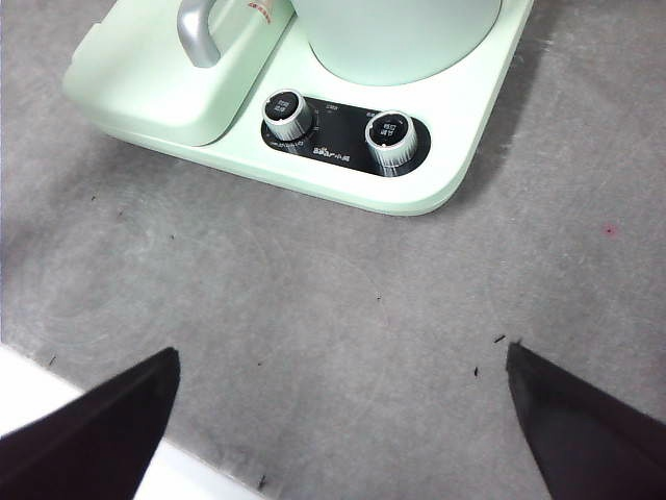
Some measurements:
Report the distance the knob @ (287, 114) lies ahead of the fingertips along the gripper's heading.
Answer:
Around 9.8 inches.
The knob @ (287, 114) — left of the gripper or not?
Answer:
Yes.
